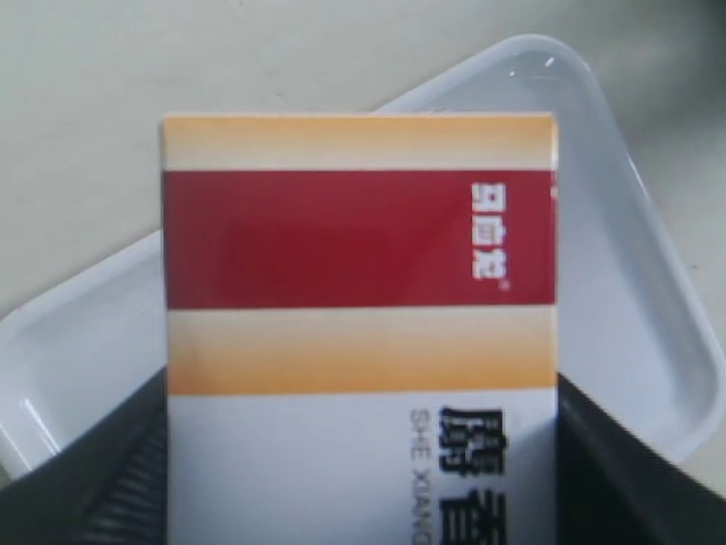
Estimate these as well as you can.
| closest between point (681, 361) and point (559, 422) | Point (559, 422). |
| viewer distance to point (183, 62) | 243 millimetres. |
| point (103, 47) camera range | 236 millimetres. |
| point (365, 438) depth from viewpoint | 99 millimetres. |
| further back: point (608, 538) or point (509, 40) | Point (509, 40). |
| point-to-point distance point (509, 40)–point (183, 62) | 127 millimetres. |
| dist point (681, 361) to point (103, 47) | 272 millimetres. |
